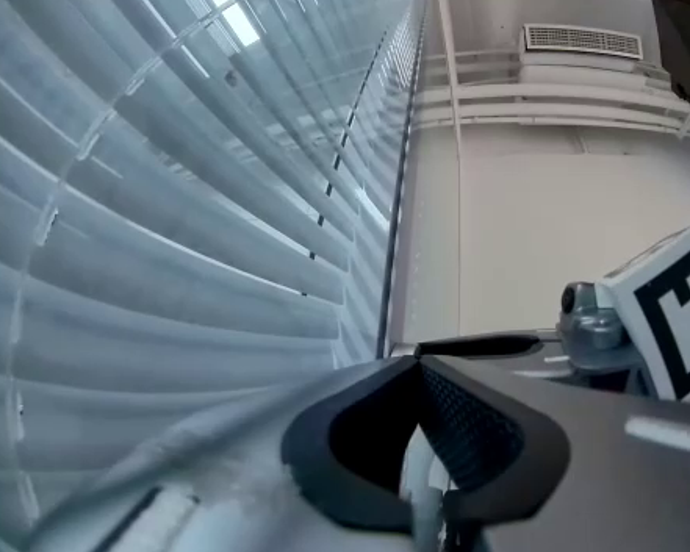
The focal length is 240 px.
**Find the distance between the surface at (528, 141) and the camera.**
1.232 m

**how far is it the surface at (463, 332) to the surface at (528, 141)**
1.515 m

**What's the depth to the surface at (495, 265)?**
1.187 m

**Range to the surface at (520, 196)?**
1.190 m

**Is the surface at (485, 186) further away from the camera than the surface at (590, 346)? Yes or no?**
yes

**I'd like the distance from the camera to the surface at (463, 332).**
1.200 m

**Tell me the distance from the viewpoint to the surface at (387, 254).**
0.166 m

